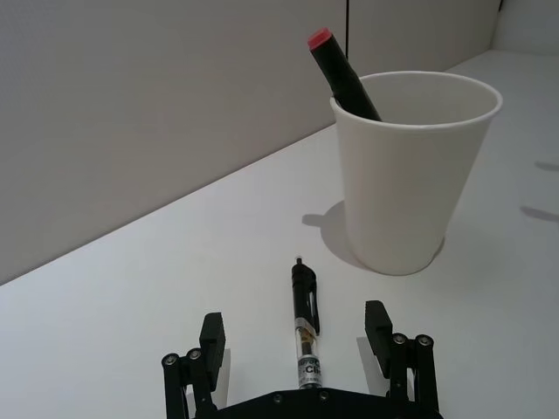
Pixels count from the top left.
the pen holder @ (410, 175) width across ... 7.6 centimeters.
real length of the pen holder @ (410, 175) ... 12.5 centimeters.
the pen holder @ (410, 175) depth estimate ... 17.6 centimeters.
viewer distance to the black pen @ (305, 319) ... 19.6 centimeters.
